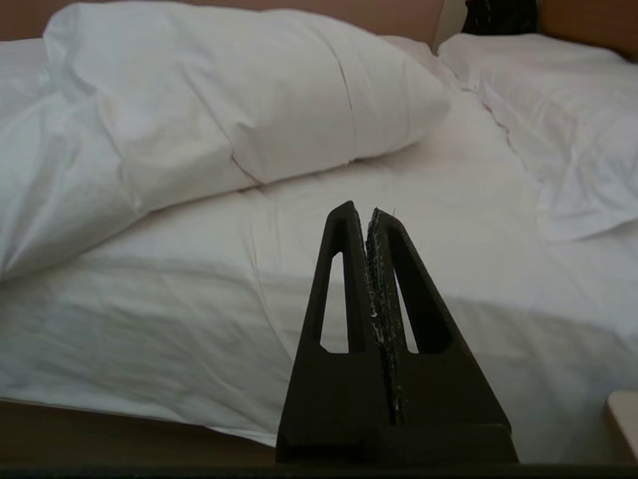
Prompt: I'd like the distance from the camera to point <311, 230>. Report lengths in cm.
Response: 49.6 centimetres from the camera.

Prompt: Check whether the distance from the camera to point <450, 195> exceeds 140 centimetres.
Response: no

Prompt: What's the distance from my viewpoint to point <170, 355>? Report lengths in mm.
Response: It's 498 millimetres away.

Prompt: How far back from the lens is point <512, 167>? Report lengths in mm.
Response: Estimated at 661 millimetres.

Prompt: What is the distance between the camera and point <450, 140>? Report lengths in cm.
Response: Maybe 77.1 centimetres.

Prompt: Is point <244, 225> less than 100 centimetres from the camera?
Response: yes

